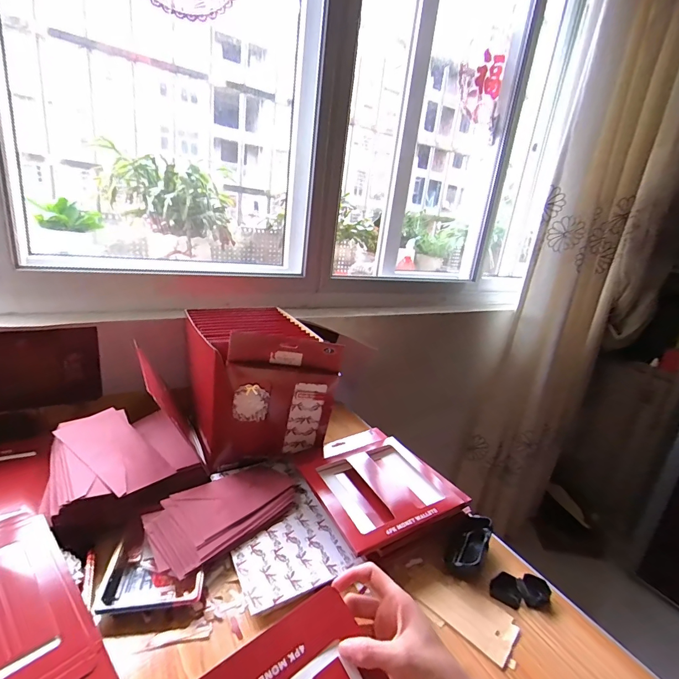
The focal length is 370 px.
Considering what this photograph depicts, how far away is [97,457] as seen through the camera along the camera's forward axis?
0.547 meters

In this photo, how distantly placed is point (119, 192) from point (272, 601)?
43.22 inches

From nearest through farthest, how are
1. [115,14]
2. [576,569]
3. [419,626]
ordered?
[419,626] < [115,14] < [576,569]

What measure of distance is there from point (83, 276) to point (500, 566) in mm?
908

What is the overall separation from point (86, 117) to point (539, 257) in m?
1.477

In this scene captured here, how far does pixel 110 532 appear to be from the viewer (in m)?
0.511

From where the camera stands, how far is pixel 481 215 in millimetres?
1271

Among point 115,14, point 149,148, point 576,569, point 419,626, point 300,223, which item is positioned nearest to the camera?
point 419,626

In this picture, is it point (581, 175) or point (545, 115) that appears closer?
point (581, 175)

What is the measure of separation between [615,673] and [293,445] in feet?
1.688

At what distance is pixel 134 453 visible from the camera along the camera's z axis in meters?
0.575

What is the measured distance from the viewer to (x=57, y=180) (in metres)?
1.106

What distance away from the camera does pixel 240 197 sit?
136.3cm

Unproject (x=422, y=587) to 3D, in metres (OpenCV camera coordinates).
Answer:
(0.112, 0.333, 0.503)

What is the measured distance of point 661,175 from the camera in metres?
1.152

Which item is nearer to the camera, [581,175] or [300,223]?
[300,223]

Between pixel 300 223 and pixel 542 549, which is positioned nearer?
pixel 300 223

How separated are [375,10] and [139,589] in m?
1.836

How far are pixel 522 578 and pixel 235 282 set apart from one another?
81.9 cm

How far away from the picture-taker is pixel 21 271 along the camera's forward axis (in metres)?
0.668

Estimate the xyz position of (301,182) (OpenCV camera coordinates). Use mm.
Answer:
(-93, -379, 902)

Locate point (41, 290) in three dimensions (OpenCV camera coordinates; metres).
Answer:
(-0.558, -0.093, 0.700)

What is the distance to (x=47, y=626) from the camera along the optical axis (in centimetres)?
38.0
